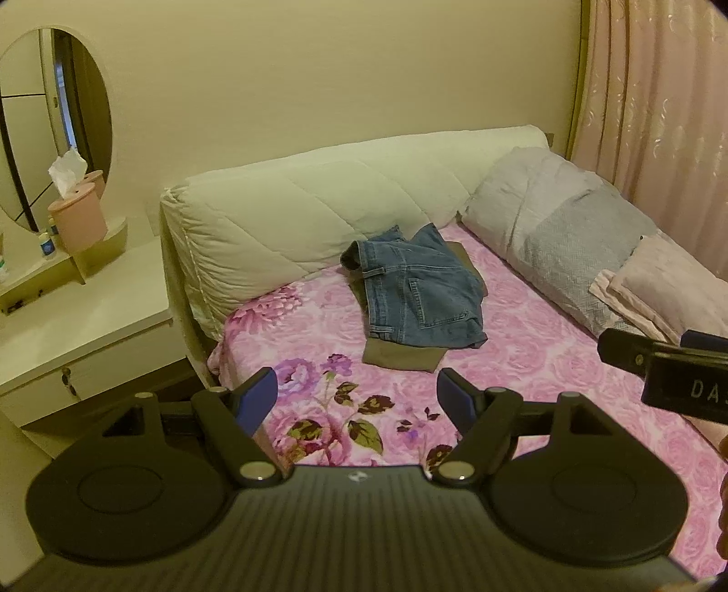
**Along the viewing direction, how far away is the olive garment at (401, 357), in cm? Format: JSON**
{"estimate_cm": 66.2}

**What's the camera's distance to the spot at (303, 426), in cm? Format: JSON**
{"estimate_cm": 55.5}

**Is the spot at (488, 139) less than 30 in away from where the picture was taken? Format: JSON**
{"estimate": false}

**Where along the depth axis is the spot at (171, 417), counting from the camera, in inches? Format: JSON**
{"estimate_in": 3.2}

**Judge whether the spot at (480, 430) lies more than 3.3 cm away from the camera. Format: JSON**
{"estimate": true}

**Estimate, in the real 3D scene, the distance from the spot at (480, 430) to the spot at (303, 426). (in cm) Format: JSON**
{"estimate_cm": 53.1}

